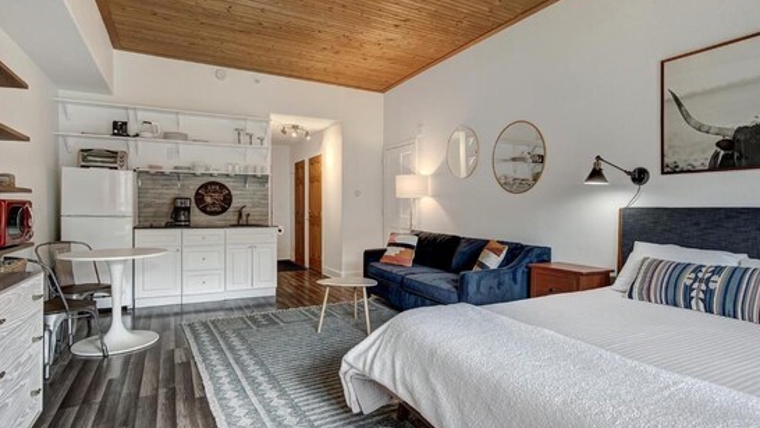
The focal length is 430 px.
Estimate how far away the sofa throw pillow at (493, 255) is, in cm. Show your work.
Edge pixels: (498, 241), (483, 269)
Physical size ≈ 29.3 cm
Apparent size = √((498 - 483)² + (269 - 241)²) = 32 px
Depth = focal length · physical size / apparent size = 430 · 29.3 / 32 = 393.7 cm
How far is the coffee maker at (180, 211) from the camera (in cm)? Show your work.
Edge pixels: (180, 196), (180, 226)
Physical size ≈ 36.8 cm
Apparent size = 226 - 196 = 30 px
Depth = focal length · physical size / apparent size = 430 · 36.8 / 30 = 527.5 cm
